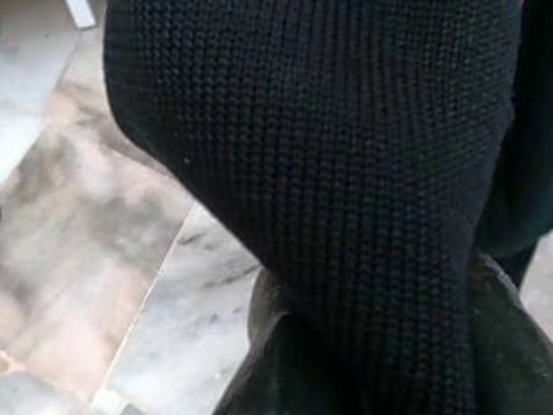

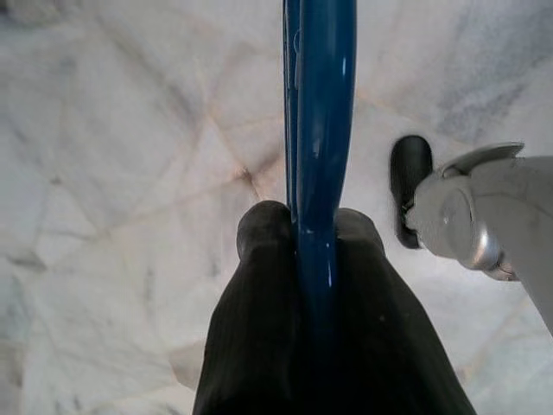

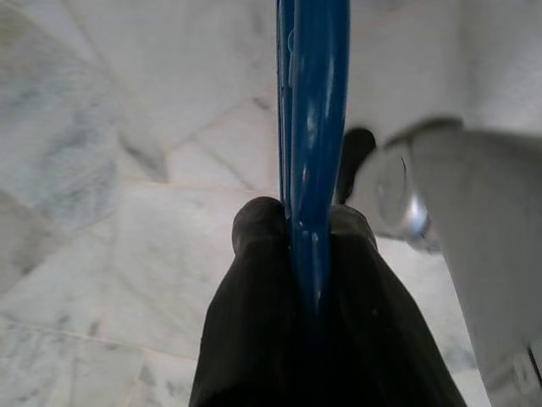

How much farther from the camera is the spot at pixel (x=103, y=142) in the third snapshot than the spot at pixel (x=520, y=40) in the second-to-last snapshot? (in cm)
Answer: 11.0
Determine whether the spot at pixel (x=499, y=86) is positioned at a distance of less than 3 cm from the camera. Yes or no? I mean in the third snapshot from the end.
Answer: no
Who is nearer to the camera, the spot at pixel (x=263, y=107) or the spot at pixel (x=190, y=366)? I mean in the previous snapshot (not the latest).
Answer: spot at pixel (x=263, y=107)
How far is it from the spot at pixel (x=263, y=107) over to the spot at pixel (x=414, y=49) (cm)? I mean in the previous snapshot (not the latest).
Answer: 26.5
